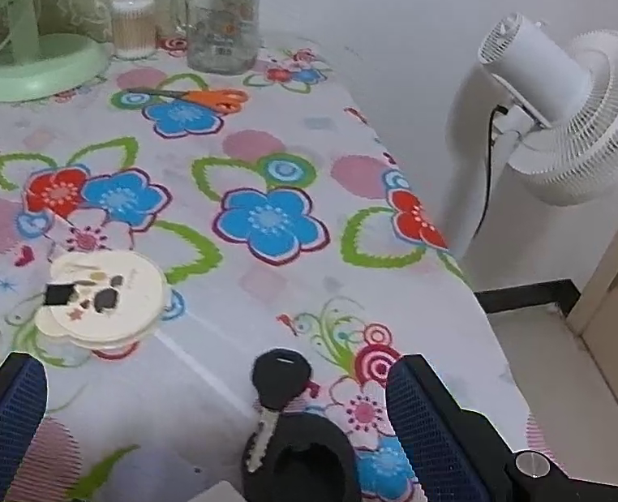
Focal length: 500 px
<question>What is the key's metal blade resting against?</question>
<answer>A rounded black object</answer>
<question>From where the camera stands, is the point at (x=320, y=366) or the point seen at (x=155, y=482) closer? Return JSON.</question>
<answer>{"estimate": "point seen at (x=155, y=482)"}</answer>
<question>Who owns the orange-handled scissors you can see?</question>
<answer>I can't tell who owns the scissors from this photo.</answer>
<question>Depth reading at the black-headed key seen at (x=276, y=392)? In inches, please. Return JSON.</question>
<answer>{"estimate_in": 10}</answer>
<question>Roughly how far is the point at (x=15, y=484) from the point at (x=332, y=53) in the actual scene? In inches, please. Return JSON.</question>
<answer>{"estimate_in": 26}</answer>
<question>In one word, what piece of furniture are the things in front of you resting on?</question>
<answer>Table</answer>
